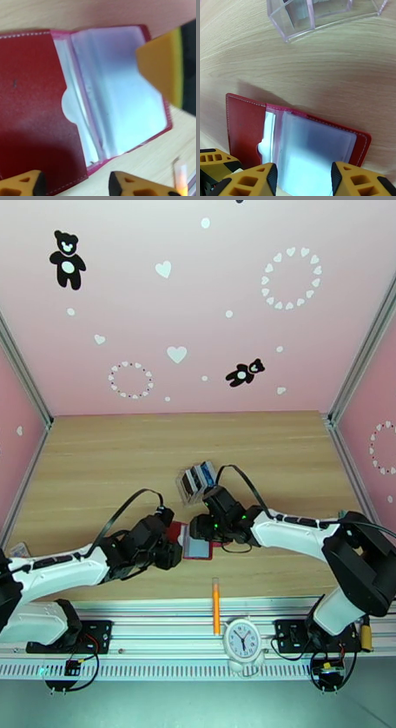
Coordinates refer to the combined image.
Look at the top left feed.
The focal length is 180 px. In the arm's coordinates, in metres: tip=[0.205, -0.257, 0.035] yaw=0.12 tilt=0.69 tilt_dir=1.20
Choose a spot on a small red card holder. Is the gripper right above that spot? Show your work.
Small red card holder: pixel (18, 99)
Where the gripper would land: (64, 166)
Gap right in the picture ≈ -0.031 m
Gap up in the picture ≈ 0.045 m
Picture right, in the arm's axes = (cos(yaw), sin(yaw)) = (cos(0.12), sin(0.12)) = (0.993, 0.120)
Picture up, in the arm's axes = (-sin(yaw), cos(yaw)) = (-0.120, 0.993)
Move = gap right * picture right + gap up * picture up = -0.031 * (0.993, 0.120) + 0.045 * (-0.120, 0.993) = (-0.036, 0.041) m
Goal = tip + move = (0.205, -0.257) + (-0.036, 0.041) = (0.169, -0.216) m
Distance to move = sqrt((-0.036)^2 + 0.041^2) = 0.055 m
Lined up (within 0.02 m)? 0.055 >= 0.02, so no
